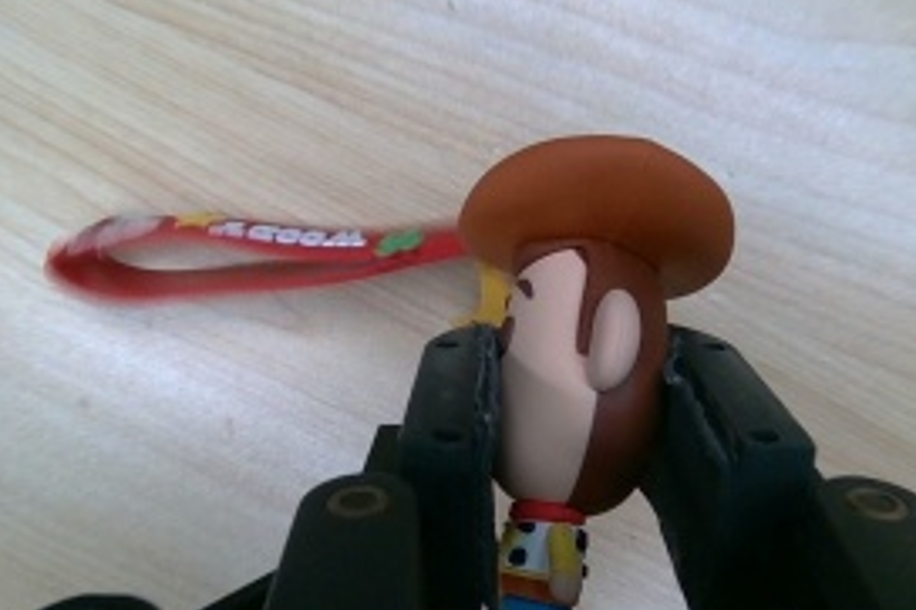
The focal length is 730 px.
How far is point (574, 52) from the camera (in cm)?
16.6
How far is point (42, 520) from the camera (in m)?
0.173
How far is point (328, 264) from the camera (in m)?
0.169
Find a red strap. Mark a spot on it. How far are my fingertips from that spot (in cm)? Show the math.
Where the fingertips would meet: at (571, 403), depth ≈ 11.2 cm
Red strap: at (318, 254), depth ≈ 16.9 cm
Forward = object depth − fingertip depth = 16.9 − 11.2 = 5.7 cm
Right of the fingertips ≈ -5.4 cm
Down from the fingertips ≈ -3.1 cm
Distance = √(forward² + right² + down²) = √(5.7² + (-5.4)² + (-3.1)²) = 8.4 cm
